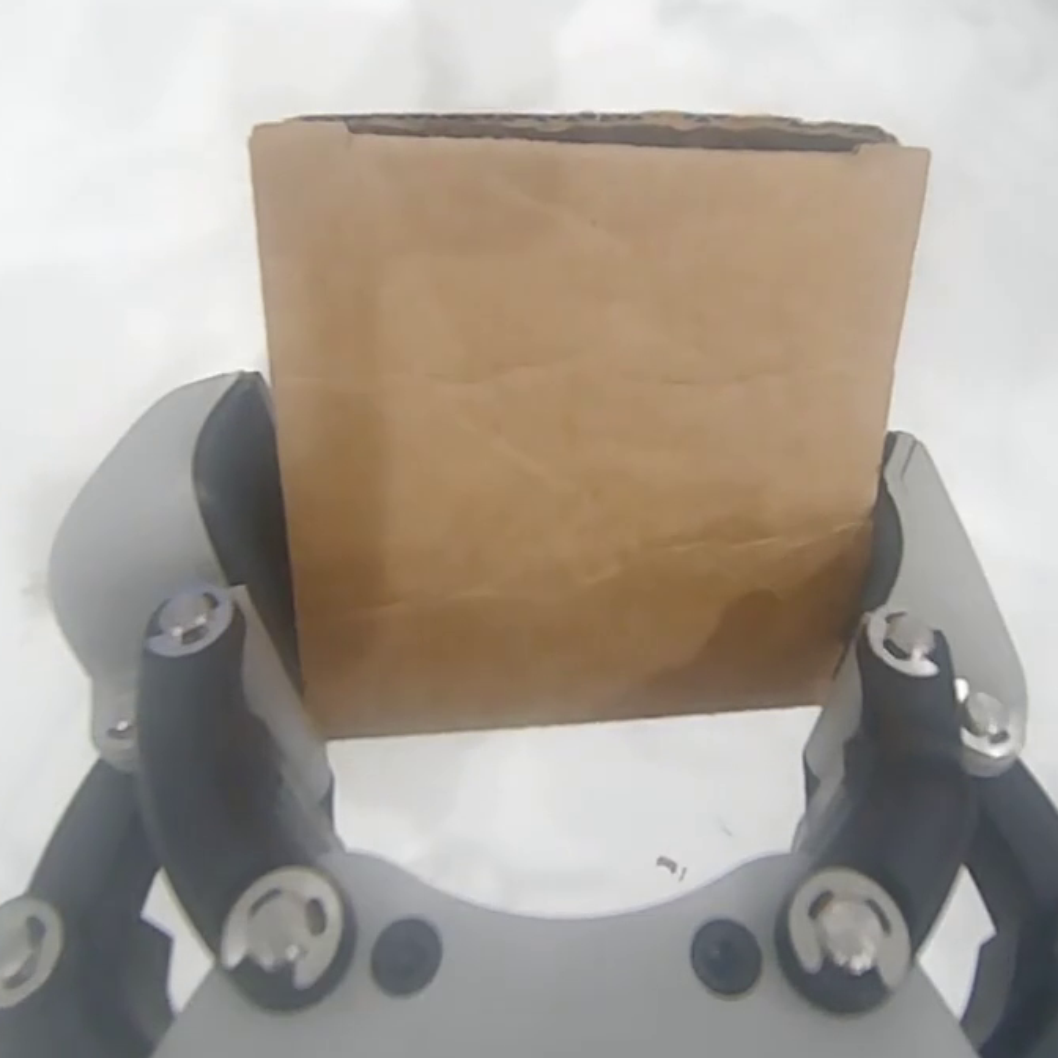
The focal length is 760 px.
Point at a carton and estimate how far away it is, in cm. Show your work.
Pixel: (575, 424)
Endpoints: (277, 427), (886, 421)
Size in pixels = sqrt((886 - 277)^2 + (427 - 421)^2) = 609 px
Actual size ≈ 7.7 cm
Distance from the camera = focal length * actual size / size in pixels = 760 * 7.7 / 609 = 9.6 cm
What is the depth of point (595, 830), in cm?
24.2
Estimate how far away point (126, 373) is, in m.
0.210
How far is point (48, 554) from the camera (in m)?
0.202
